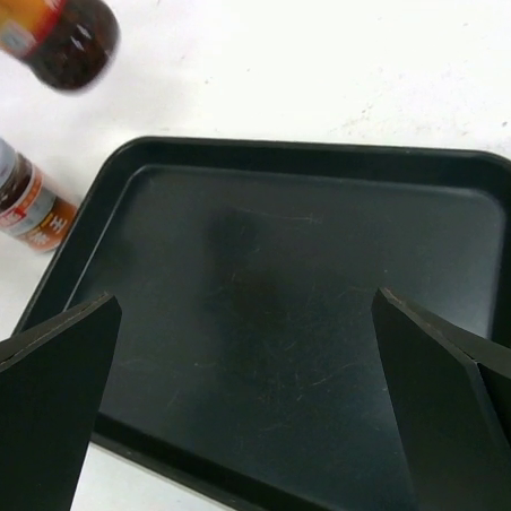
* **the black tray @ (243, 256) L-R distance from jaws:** 0.6 cm left
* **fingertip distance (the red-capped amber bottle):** 20.0 cm
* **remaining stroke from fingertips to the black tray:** 12.7 cm
